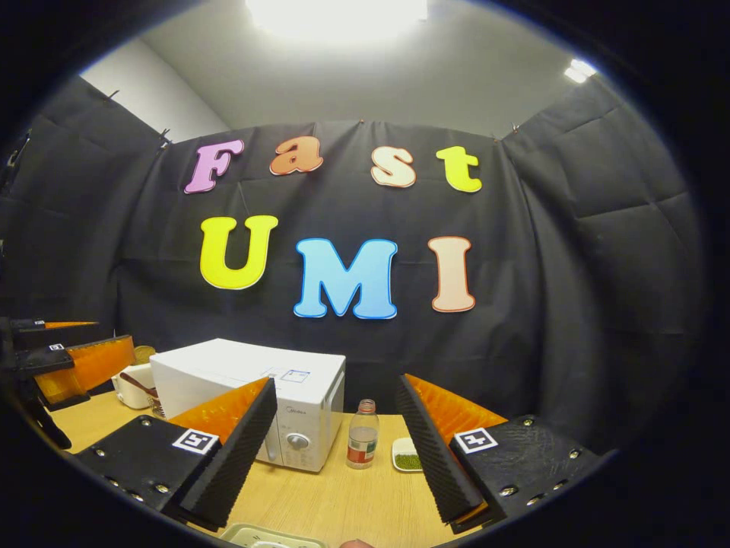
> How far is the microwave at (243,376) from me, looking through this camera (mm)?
374 millimeters
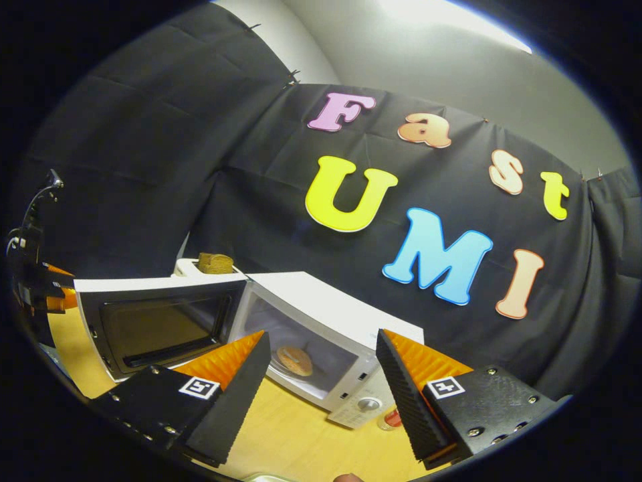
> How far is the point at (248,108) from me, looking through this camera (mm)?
1015 millimeters
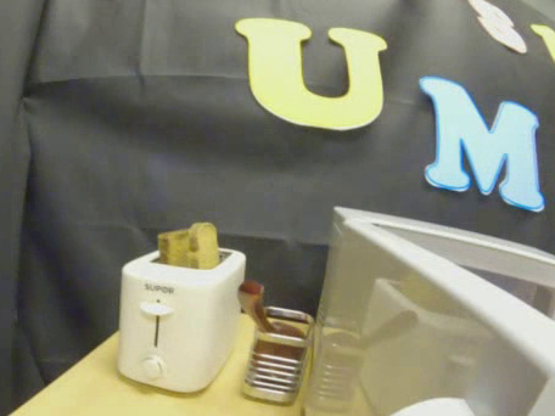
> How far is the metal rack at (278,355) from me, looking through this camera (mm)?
475 millimeters
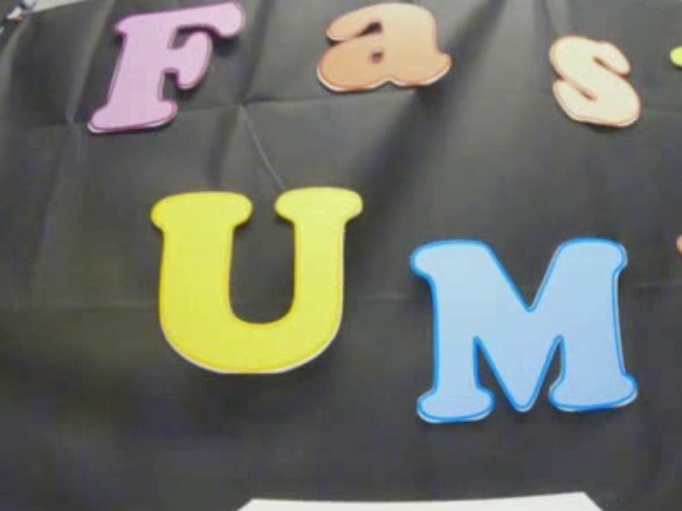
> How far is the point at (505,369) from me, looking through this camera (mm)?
817 millimeters
